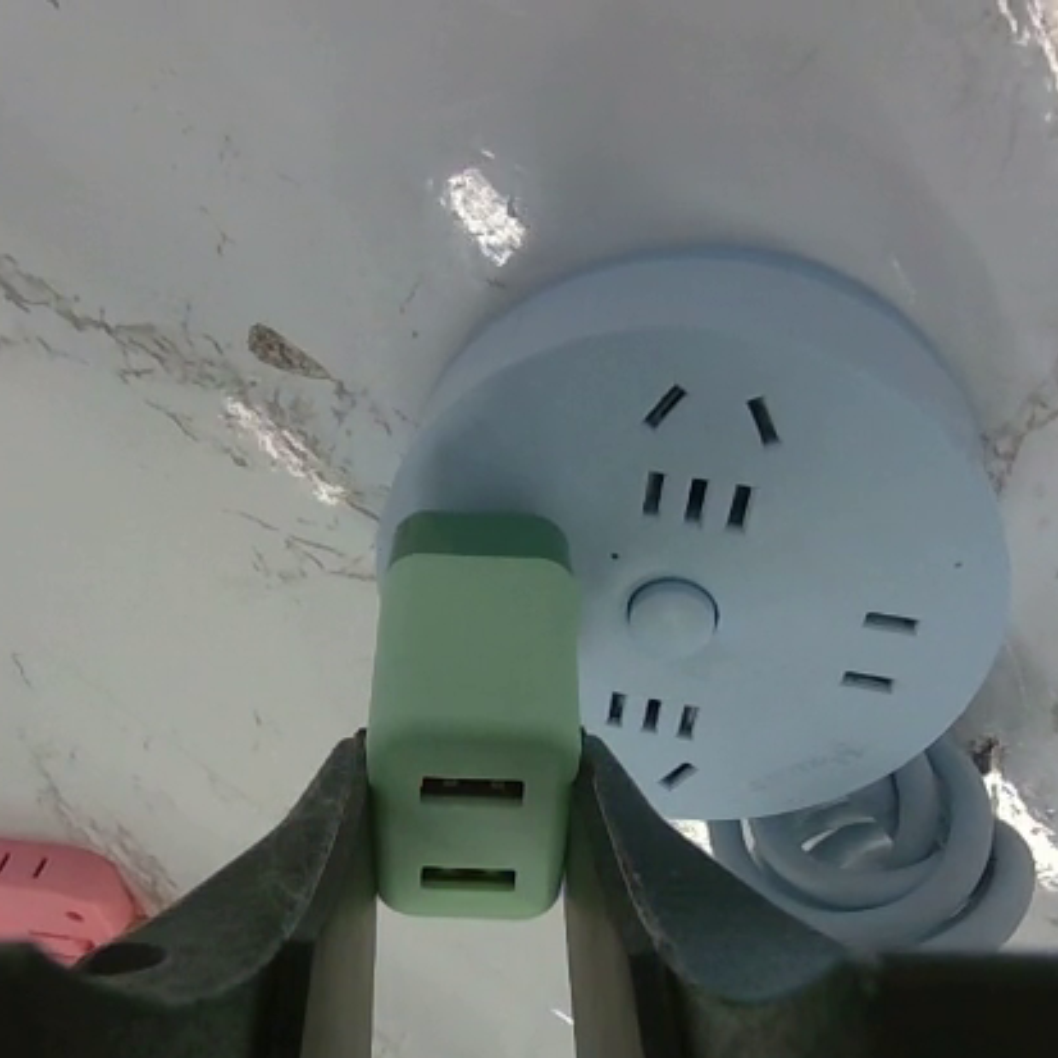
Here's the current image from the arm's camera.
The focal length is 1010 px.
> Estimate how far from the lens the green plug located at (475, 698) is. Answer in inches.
Around 4.9 in.
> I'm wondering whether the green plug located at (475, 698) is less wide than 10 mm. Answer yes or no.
no
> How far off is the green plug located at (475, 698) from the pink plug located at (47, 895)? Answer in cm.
Close to 22.4 cm.
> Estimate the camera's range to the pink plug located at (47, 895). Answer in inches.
11.6 in, roughly.
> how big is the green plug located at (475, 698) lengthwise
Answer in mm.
57 mm or so.
